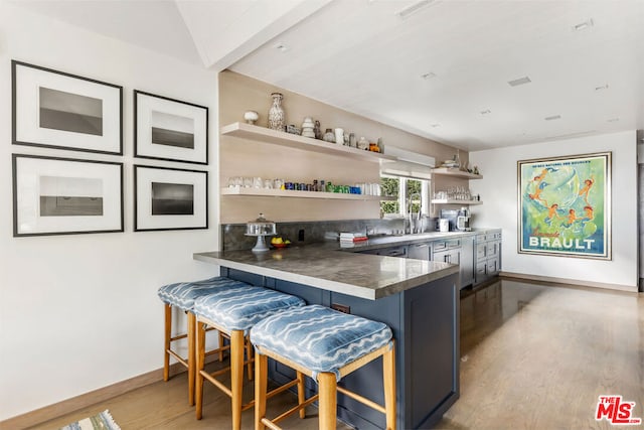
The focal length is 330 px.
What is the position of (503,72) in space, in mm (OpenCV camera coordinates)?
(1553, -1222, 2797)

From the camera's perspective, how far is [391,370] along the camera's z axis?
1509mm

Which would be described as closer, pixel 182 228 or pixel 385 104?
pixel 182 228

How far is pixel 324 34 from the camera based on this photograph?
223 centimetres

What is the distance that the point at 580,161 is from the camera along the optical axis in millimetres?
5223

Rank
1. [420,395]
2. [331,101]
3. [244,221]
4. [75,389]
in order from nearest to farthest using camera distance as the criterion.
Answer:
[420,395] → [75,389] → [244,221] → [331,101]

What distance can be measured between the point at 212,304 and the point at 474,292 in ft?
13.8

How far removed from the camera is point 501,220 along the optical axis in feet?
19.8

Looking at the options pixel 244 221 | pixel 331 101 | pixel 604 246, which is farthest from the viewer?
pixel 604 246

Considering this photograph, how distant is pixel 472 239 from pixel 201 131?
164 inches

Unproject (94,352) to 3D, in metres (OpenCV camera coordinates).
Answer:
(-1.46, 0.88, 2.10)

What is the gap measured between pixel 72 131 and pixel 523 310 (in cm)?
469

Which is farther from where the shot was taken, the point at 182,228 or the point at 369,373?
the point at 182,228

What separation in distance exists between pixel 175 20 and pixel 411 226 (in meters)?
3.78

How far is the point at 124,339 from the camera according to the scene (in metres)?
2.22

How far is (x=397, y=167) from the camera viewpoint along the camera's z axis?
4559 millimetres

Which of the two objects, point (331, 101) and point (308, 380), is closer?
point (308, 380)

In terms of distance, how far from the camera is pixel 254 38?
2070 millimetres

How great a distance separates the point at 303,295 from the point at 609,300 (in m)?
4.60

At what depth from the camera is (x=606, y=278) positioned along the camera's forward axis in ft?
16.5

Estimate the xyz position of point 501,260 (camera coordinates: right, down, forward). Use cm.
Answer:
(332, 84, 604)

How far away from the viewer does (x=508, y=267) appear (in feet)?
19.6

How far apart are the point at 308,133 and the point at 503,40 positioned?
5.56 feet
